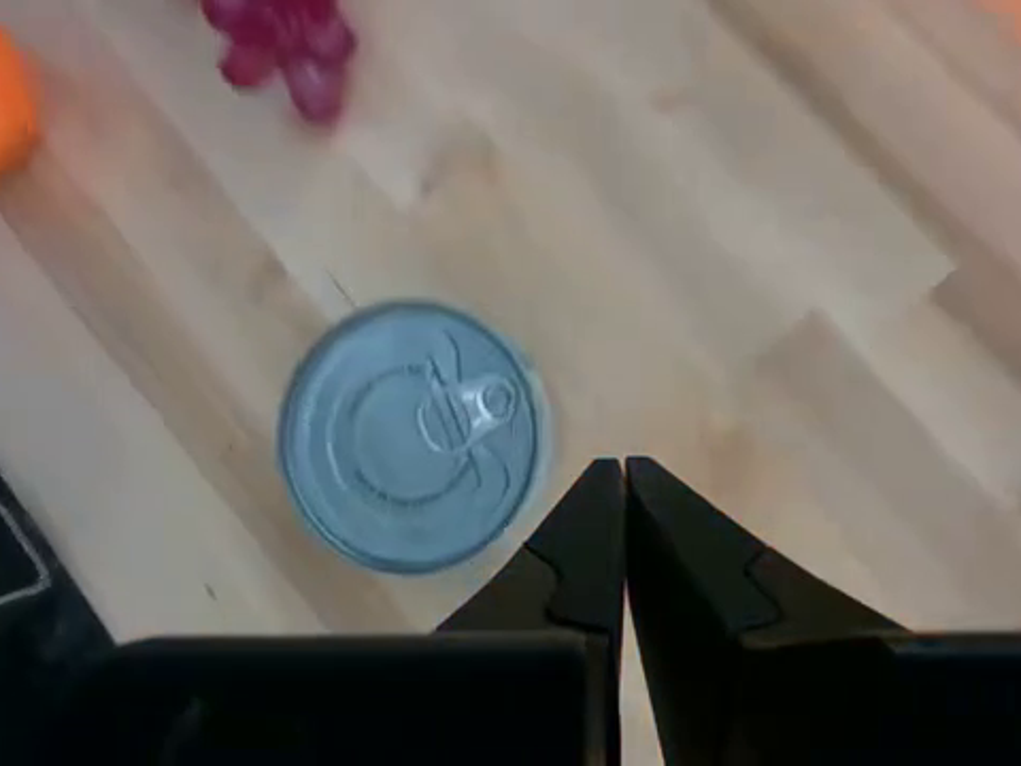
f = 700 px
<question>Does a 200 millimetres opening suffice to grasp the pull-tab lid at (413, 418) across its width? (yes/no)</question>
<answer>Yes.</answer>
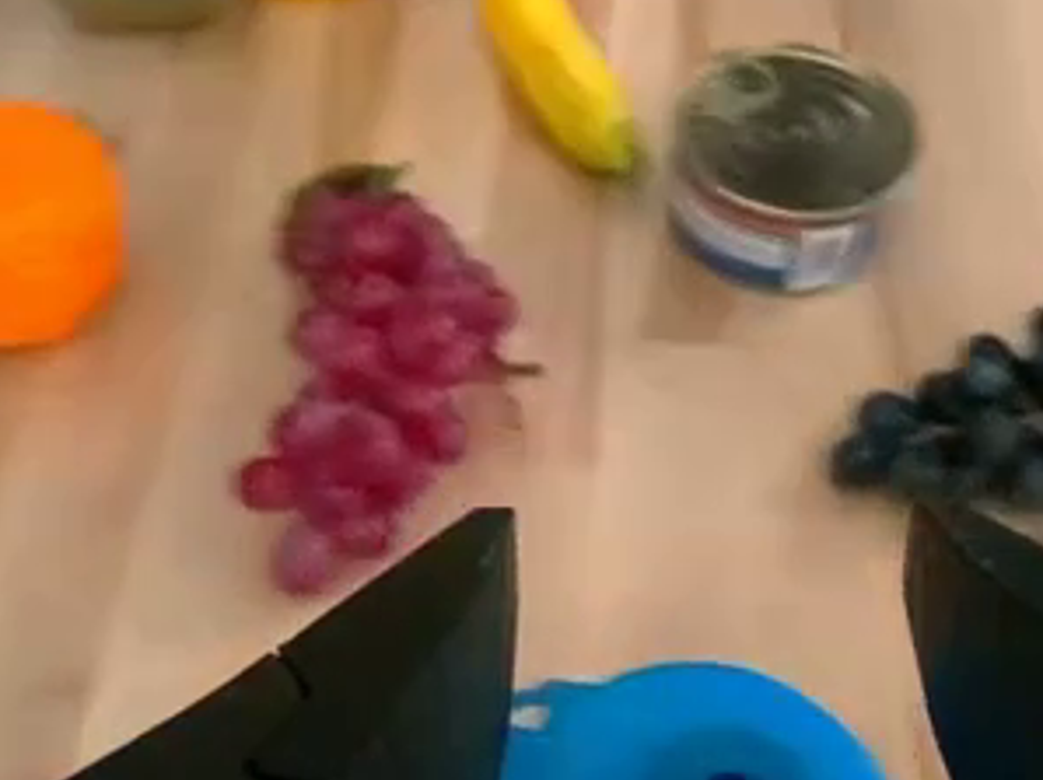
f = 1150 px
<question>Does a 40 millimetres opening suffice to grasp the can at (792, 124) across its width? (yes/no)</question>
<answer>No.</answer>
